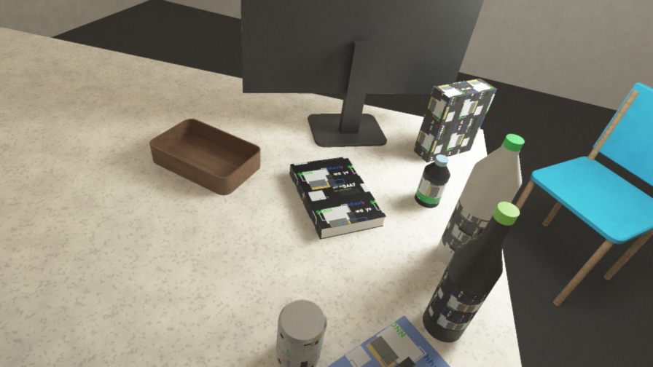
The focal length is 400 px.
ok so the can at <300, 334> and the box at <453, 119>, which one is further away from the camera in this shot
Of the can at <300, 334> and the box at <453, 119>, the more remote from the camera is the box.

How far is the surface at <325, 226> from me, looking through this camera? Measure in centimetres.
From where the picture was taken, the surface at <325, 226> is about 85.8 centimetres away.

Which is the closer of the two, the bottle at <433, 183> or the surface at <85, 124>?
Looking at the bottle at <433, 183> and the surface at <85, 124>, the camera sits closer to the bottle at <433, 183>.

From this vantage point, how far off is the surface at <436, 271>? Measure in centimetres.
The surface at <436, 271> is at a depth of 84.1 centimetres.

